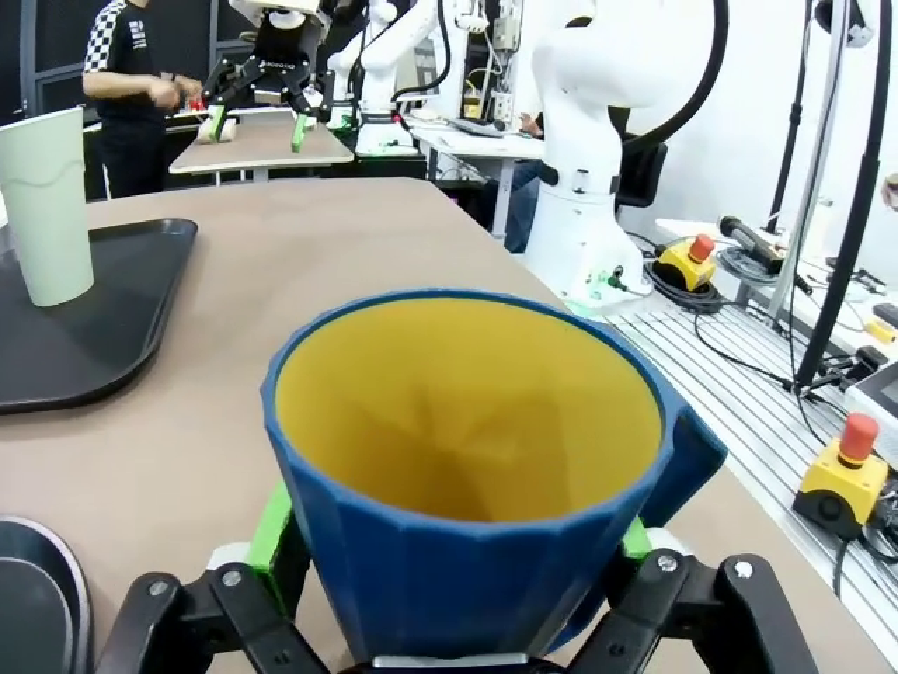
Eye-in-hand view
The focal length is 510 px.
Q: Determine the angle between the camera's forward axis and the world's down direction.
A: Roughly 61 degrees.
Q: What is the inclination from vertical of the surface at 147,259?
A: Roughly 89 degrees.
